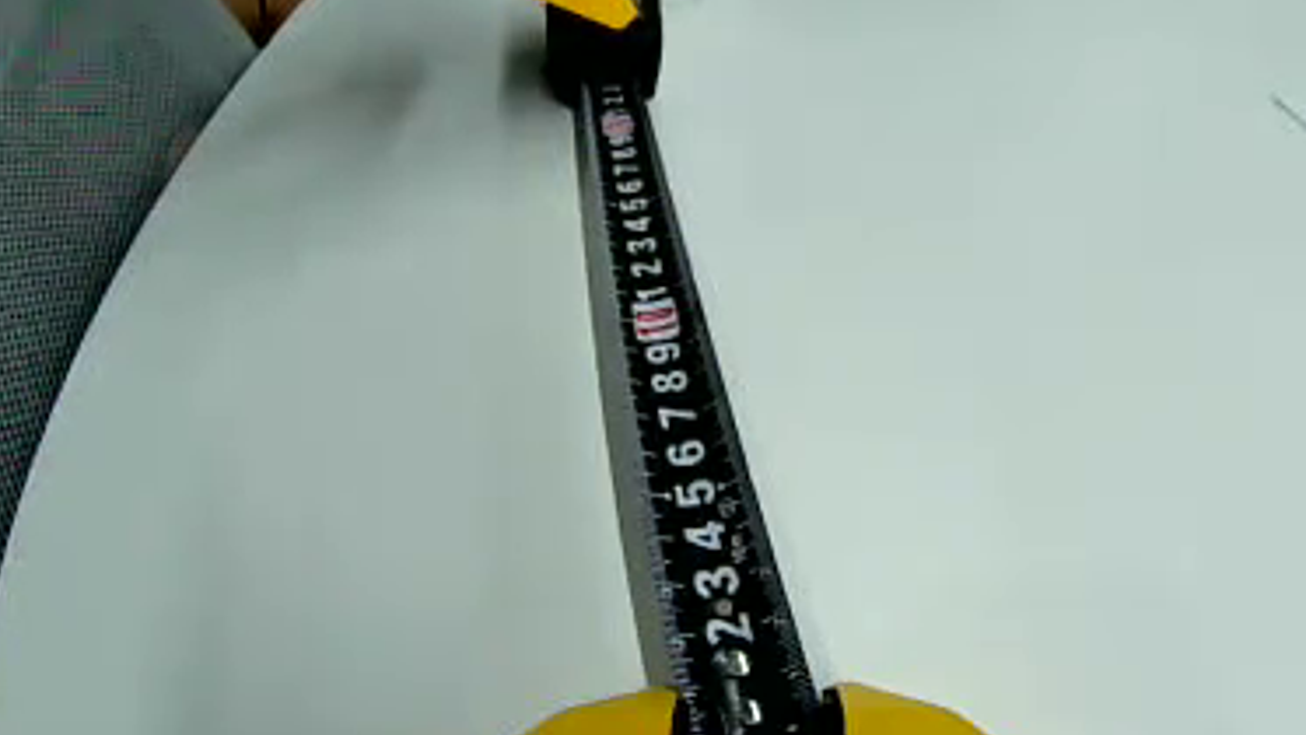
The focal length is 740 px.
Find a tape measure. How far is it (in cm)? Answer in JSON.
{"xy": [698, 551], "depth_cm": 13.2}
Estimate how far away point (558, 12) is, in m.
0.26
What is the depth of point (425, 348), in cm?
18.1
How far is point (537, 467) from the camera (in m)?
0.16
